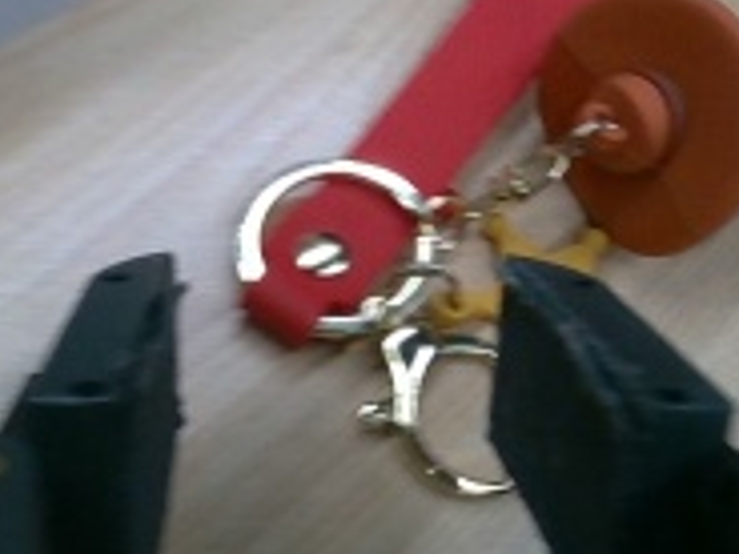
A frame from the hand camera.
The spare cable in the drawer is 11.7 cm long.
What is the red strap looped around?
The red strap is looped around a shiny metal ring.
Between pixel (491, 78) and the round brown hat at (664, 122), what's the distance?
Best guess: 3.1 centimeters.
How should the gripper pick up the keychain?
Grip the strap gently and lift slowly.
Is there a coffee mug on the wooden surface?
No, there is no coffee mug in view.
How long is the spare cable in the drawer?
The spare cable in the drawer is 11.7 cm long.
